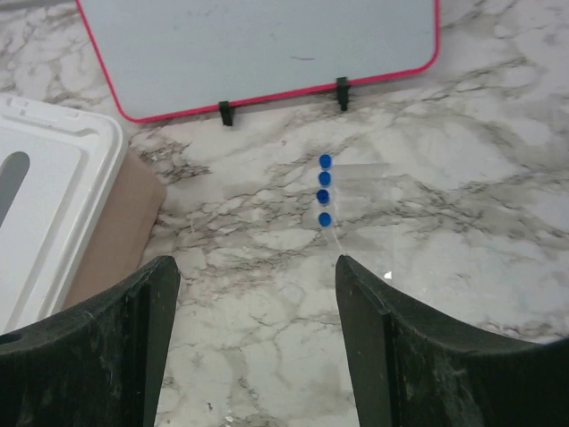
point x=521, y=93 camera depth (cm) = 46
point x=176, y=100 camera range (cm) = 51
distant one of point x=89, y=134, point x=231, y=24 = point x=231, y=24
